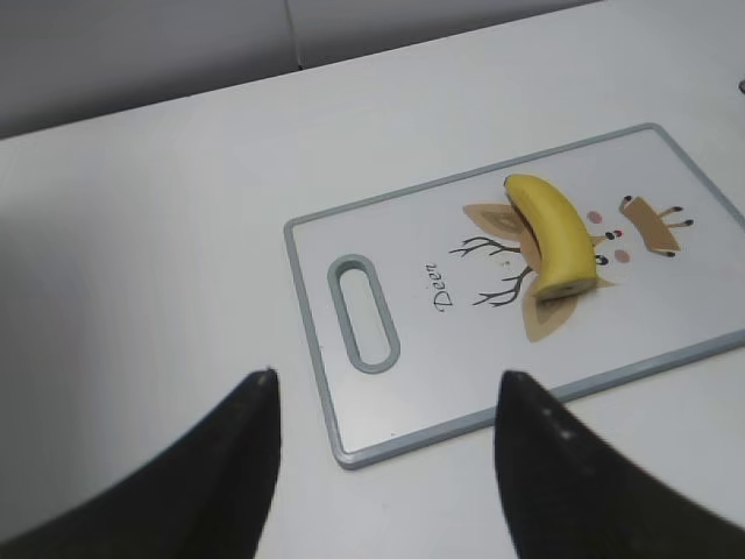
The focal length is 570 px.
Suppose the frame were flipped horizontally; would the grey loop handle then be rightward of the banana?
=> yes
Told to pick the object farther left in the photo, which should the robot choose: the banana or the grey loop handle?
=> the grey loop handle
